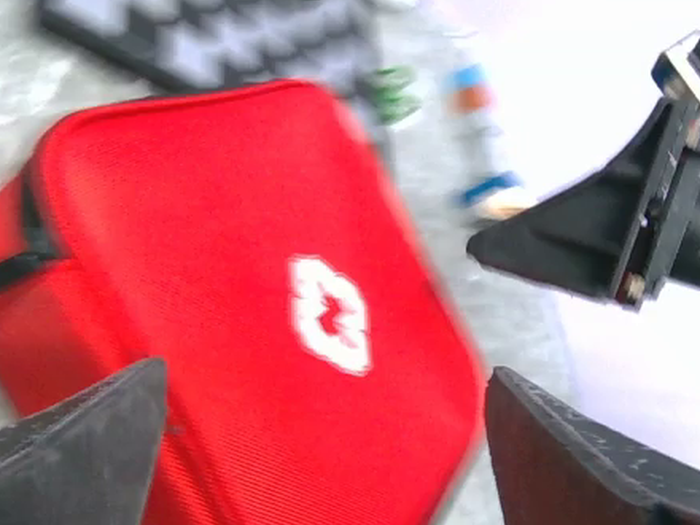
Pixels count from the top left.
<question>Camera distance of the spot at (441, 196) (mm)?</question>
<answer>679 mm</answer>
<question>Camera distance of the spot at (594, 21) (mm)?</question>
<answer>879 mm</answer>
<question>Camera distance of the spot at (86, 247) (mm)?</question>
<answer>232 mm</answer>
